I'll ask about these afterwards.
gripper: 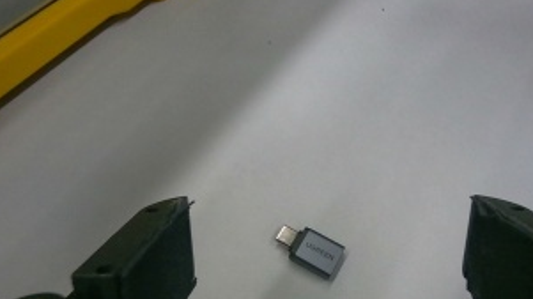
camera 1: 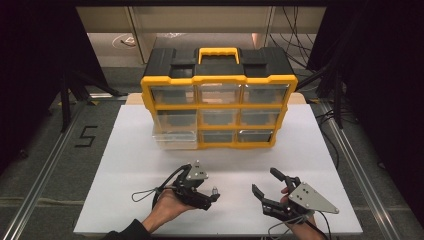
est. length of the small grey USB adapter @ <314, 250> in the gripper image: 3 cm
